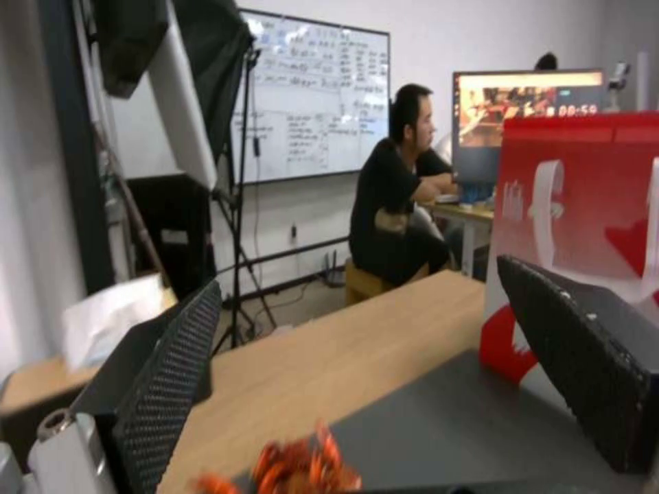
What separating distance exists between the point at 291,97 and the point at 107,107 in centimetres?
122.6

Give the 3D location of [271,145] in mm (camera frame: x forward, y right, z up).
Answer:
(2484, -419, 586)

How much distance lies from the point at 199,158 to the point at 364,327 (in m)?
0.67

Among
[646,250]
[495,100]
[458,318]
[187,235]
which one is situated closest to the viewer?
[646,250]

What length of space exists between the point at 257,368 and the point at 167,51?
723 mm

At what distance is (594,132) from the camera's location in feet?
1.18

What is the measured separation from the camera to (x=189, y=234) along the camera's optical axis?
2.20 metres

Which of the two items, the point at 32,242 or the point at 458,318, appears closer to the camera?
the point at 32,242

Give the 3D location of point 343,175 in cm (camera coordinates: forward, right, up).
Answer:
(295.3, 13.8, 49.5)

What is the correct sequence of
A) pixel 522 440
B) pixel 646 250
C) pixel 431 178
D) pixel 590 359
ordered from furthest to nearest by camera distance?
pixel 431 178 > pixel 522 440 > pixel 646 250 > pixel 590 359

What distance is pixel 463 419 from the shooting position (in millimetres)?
435

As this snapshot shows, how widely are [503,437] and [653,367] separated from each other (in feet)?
1.31

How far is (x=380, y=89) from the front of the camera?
2952 millimetres

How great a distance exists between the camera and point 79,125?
20.98 inches

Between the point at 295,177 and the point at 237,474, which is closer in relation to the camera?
the point at 237,474

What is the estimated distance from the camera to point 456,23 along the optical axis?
11.417 ft

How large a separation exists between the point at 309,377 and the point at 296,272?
8.208 ft

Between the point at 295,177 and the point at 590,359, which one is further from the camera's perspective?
the point at 295,177

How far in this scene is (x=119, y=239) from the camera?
140.8 centimetres

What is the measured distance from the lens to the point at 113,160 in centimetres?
207.7

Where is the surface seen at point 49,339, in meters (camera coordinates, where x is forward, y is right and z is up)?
(0.528, -0.444, -0.107)

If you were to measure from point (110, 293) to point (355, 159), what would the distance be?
2.61m

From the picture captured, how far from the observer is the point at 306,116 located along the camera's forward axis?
2609 millimetres
